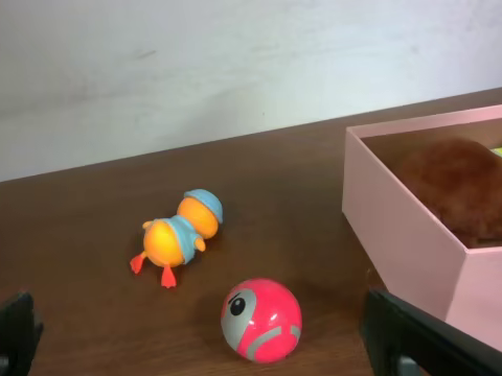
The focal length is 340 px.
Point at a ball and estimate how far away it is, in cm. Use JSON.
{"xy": [260, 322], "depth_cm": 22.4}
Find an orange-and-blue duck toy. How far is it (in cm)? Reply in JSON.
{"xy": [175, 235], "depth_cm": 33.5}
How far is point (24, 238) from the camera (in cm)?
45.6
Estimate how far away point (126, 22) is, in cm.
52.4
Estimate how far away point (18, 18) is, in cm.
51.0
